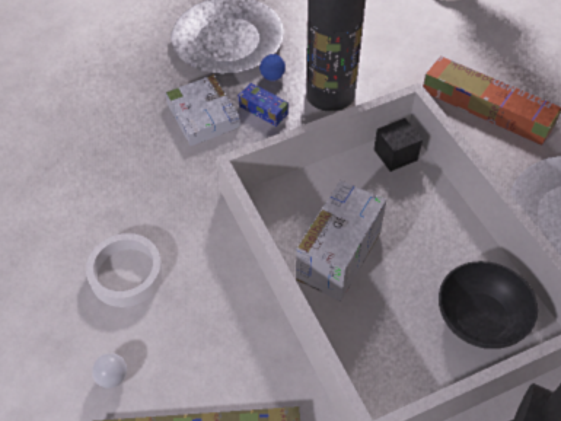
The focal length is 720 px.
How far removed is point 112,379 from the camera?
2.644 feet

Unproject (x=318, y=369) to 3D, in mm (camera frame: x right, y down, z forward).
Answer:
(43, 181, 823)

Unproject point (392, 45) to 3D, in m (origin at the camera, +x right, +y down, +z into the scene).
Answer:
(0.176, -0.259, 1.155)

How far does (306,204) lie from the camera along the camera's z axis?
976 millimetres

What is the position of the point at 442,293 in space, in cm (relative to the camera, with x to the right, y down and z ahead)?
(19.1, 9.8, 86.6)

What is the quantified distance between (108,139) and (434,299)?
0.51 metres

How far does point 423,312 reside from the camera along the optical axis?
2.896 feet

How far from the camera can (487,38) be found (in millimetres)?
1161

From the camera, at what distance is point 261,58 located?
112.2 cm

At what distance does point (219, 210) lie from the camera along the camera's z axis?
976mm

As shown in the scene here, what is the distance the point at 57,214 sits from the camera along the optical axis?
0.97 m

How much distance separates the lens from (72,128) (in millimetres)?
1064

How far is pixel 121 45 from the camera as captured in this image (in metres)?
1.17
